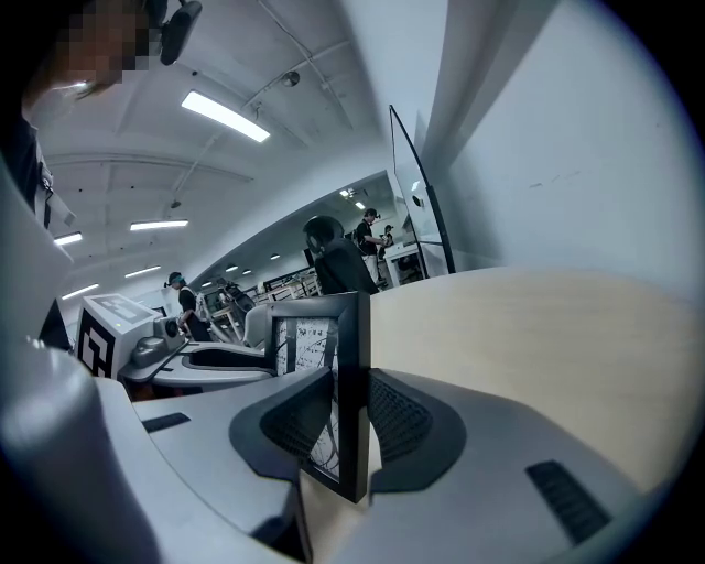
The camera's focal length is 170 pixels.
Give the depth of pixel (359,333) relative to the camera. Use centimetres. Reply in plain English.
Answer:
In camera coordinates, pixel (359,333) has a depth of 9.7 cm.
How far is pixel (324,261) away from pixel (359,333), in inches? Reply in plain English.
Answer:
The actual distance between pixel (324,261) and pixel (359,333) is close to 41.3 in.
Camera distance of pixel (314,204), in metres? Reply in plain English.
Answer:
Looking through the camera, pixel (314,204) is about 3.380 m away.
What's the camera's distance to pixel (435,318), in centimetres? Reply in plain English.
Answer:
The z-distance from the camera to pixel (435,318) is 34.3 cm.
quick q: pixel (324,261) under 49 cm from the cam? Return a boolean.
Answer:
false
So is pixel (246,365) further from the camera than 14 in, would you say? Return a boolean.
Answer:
false
